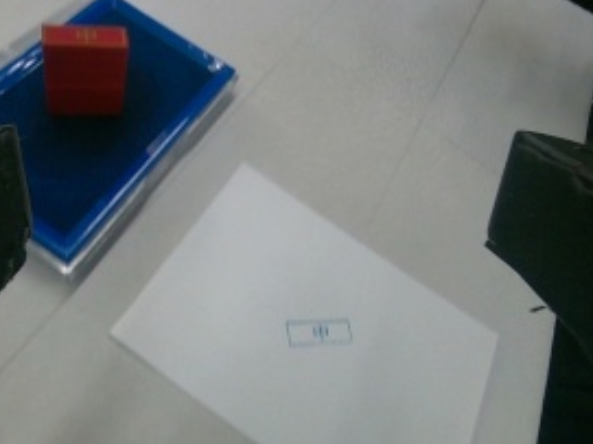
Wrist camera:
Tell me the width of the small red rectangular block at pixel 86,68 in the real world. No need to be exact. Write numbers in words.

Three centimetres

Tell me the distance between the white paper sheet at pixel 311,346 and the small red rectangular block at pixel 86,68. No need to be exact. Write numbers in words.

Fifteen centimetres

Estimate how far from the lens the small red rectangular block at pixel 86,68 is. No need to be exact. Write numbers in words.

Nineteen centimetres

